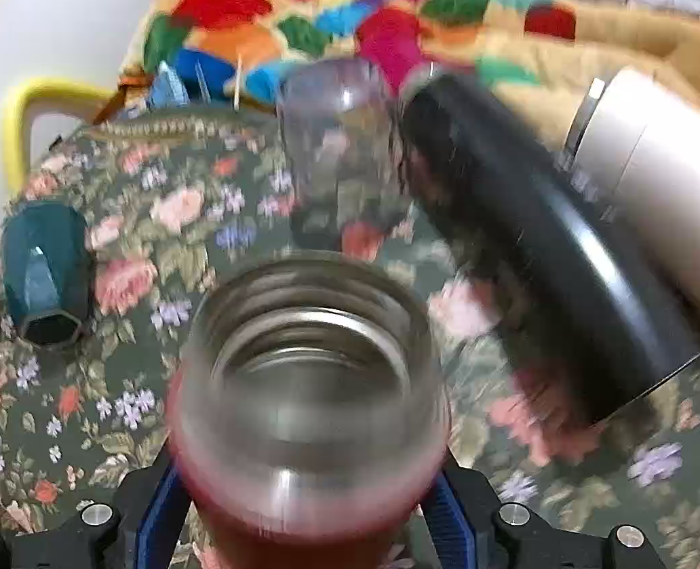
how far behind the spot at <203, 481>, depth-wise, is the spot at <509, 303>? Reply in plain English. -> Relative to the camera, the spot at <509, 303> is deeper than the spot at <203, 481> by 125 millimetres.
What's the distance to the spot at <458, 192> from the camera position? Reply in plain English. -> The image puts the spot at <458, 192> at a depth of 199 millimetres.
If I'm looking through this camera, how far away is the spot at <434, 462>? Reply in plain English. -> In this image, the depth of the spot at <434, 462> is roughly 80 millimetres.
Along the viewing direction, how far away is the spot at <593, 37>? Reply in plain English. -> The depth at the spot at <593, 37> is 447 millimetres.
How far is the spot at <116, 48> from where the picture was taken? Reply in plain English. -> From the viewpoint of this photo, the spot at <116, 48> is 1213 millimetres away.
